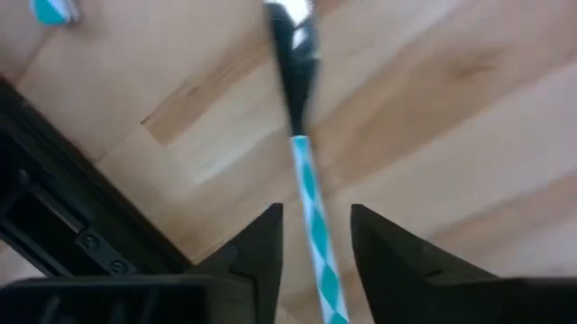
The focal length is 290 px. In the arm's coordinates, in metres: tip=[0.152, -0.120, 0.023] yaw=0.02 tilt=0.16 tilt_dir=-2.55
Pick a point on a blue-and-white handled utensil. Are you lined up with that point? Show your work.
Blue-and-white handled utensil: at (307, 184)
Where the gripper would land: (322, 173)
Gap right in the image ≈ -0.007 m
Gap up in the image ≈ -0.004 m
Image right, in the arm's axes = (cos(yaw), sin(yaw)) = (cos(0.02), sin(0.02)) = (1.000, 0.020)
Image up, in the arm's axes = (-sin(yaw), cos(yaw)) = (-0.020, 1.000)
Move = gap right × image right + gap up × image up = -0.007 × (1.000, 0.020) + (-0.004) × (-0.020, 1.000) = (-0.007, -0.004) m
Goal = tip + move = (0.152, -0.120) + (-0.007, -0.004) = (0.145, -0.124) m
Length of the move = √((-0.007)² + (-0.004)²) = 0.008 m
Lined up (within 0.02 m)? 0.008 < 0.02, so yes
